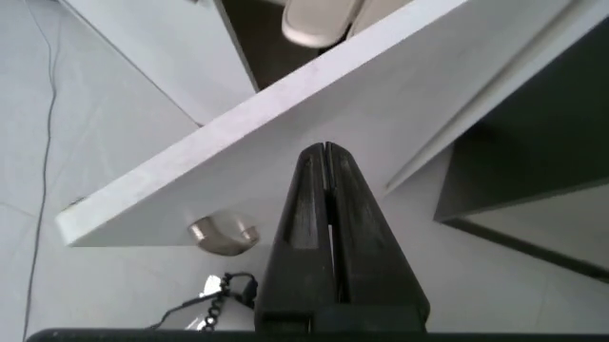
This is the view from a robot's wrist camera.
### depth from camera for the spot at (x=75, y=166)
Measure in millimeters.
Roughly 1103 millimeters.

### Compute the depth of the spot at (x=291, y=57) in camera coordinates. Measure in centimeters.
Roughly 67 centimeters.

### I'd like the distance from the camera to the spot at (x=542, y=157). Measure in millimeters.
Roughly 508 millimeters.

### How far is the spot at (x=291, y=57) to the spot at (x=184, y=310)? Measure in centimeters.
Roughly 83 centimeters.

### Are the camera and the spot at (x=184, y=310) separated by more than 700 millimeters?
Yep.

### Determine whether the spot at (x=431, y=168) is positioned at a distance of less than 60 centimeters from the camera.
Nope.

